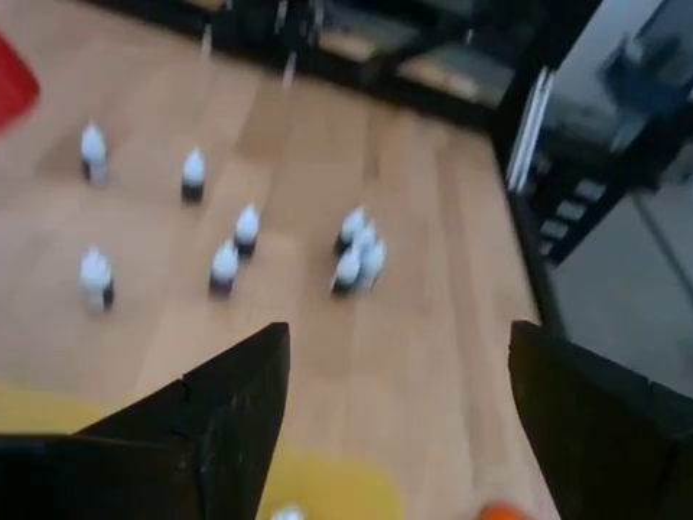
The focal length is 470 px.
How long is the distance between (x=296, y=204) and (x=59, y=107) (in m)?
0.241

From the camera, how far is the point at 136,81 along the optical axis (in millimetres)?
513

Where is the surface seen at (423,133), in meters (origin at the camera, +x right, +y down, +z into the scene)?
(0.105, -0.172, 0.634)

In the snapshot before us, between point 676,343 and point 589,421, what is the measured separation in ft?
7.212

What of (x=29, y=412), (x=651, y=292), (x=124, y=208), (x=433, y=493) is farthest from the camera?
(x=651, y=292)

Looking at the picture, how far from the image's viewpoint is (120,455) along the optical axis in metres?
0.045

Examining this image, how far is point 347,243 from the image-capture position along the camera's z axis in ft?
1.357

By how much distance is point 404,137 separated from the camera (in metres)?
0.608

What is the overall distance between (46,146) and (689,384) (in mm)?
2065

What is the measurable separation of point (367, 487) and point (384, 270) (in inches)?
7.62

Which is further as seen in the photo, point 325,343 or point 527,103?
point 527,103

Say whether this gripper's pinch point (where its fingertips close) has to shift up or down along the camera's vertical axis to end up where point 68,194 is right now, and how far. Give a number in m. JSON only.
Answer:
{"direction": "up", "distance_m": 0.073}

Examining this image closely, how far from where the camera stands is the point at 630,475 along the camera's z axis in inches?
2.51

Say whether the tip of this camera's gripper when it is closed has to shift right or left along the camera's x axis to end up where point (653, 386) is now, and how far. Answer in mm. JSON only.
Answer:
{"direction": "right", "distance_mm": 36}

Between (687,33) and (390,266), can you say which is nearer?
(390,266)

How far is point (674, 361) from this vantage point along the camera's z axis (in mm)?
1740

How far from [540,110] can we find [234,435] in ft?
2.111

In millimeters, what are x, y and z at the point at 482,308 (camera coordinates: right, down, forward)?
(130, 46, 441)

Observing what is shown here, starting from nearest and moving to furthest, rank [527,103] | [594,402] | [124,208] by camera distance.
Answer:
[594,402] → [124,208] → [527,103]

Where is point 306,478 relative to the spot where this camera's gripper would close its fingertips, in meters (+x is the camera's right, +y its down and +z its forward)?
(-0.038, 0.116, 0.181)

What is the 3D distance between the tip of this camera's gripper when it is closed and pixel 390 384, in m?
0.256

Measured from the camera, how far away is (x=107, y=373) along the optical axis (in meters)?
0.297

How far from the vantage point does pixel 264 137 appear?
514 mm

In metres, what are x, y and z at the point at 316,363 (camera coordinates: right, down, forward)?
(-0.022, 0.077, 0.347)

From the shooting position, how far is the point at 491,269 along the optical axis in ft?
1.586

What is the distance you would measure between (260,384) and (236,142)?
44.8 centimetres
